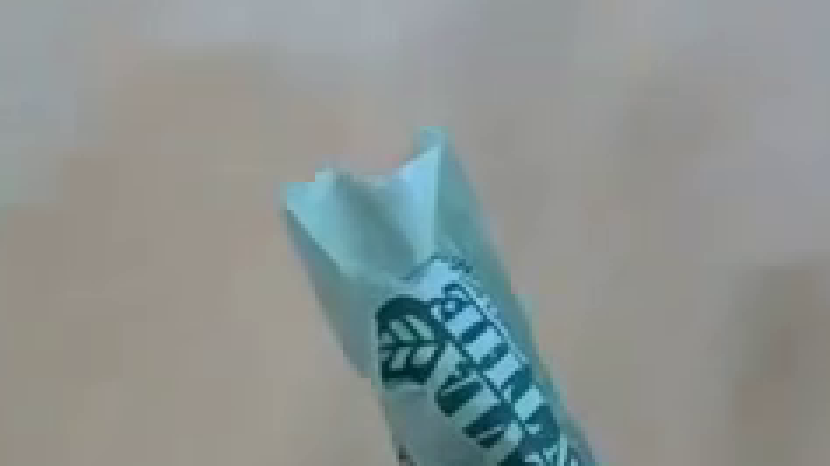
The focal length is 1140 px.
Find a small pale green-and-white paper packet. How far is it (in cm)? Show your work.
Location: (390, 233)
Edge pixels: (379, 399), (529, 330)
Apparent size = sqrt((529 - 379)**2 + (399 - 330)**2) = 165 px
Real size ~ 1.6 cm
Distance from the camera = focal length * real size / apparent size = 1140 * 1.6 / 165 = 11.1 cm
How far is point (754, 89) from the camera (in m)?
0.259
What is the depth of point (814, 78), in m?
0.266
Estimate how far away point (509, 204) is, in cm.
22.6
